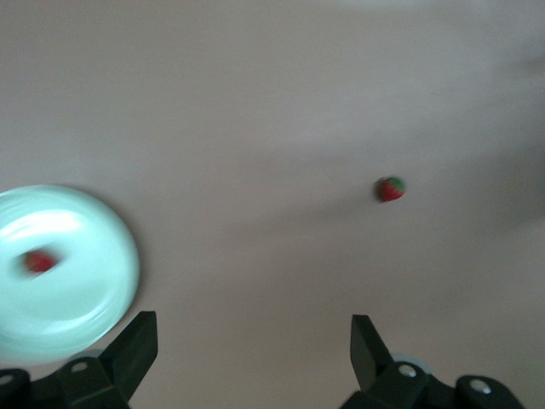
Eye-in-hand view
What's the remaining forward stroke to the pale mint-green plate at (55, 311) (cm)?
about 22.1 centimetres

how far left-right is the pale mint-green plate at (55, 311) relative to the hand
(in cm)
left: 25.3 centimetres

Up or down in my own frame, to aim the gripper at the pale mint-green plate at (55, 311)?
down

